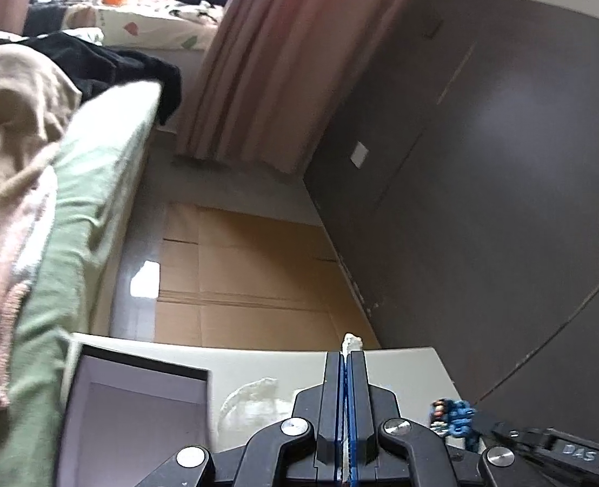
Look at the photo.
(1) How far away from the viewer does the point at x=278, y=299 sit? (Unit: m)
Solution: About 1.039 m.
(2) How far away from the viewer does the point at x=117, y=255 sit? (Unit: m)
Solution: About 0.694 m.
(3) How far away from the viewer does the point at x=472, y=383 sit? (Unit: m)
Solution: About 0.681 m.
